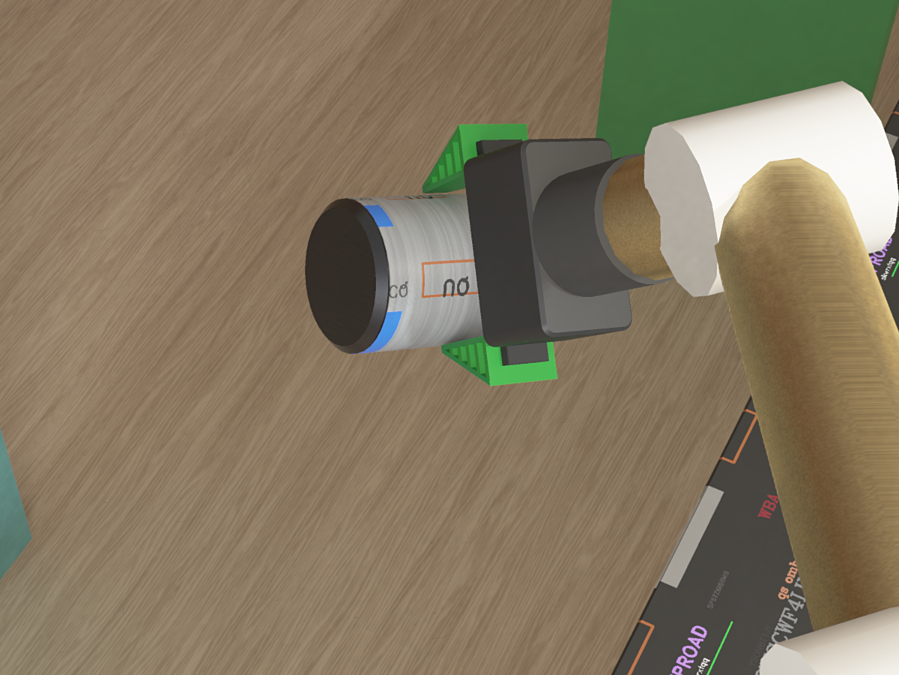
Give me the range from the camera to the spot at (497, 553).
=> About 2.22 meters.
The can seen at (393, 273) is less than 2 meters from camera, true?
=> Yes.
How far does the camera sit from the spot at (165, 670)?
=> About 2.11 meters.
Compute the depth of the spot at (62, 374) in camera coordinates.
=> About 2.37 meters.
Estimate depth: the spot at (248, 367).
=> About 2.38 meters.
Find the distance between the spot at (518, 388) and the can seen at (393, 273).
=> About 1.53 meters.
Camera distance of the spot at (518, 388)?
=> About 2.37 meters.
